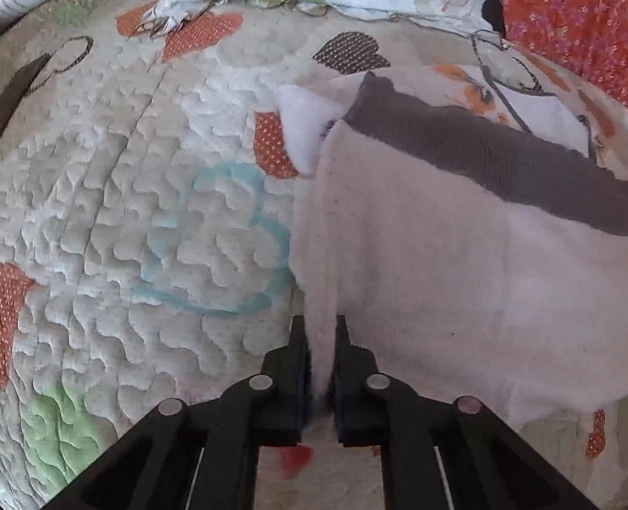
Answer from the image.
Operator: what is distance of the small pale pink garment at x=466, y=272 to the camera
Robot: 14.5 centimetres
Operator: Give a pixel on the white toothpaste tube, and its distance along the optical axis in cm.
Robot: Not visible
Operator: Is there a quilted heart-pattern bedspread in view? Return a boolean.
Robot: True
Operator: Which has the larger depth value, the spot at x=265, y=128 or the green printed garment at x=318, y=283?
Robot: Not visible
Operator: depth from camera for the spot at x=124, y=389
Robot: 12.0 centimetres
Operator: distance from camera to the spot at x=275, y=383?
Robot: 7.7 centimetres
